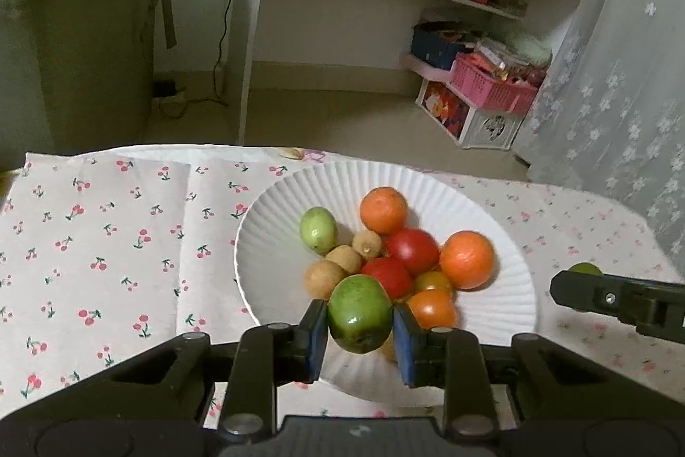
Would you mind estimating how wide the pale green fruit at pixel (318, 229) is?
1.1 in
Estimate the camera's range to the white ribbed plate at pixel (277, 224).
10.6 in
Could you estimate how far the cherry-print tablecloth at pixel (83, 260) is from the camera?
9.3 in
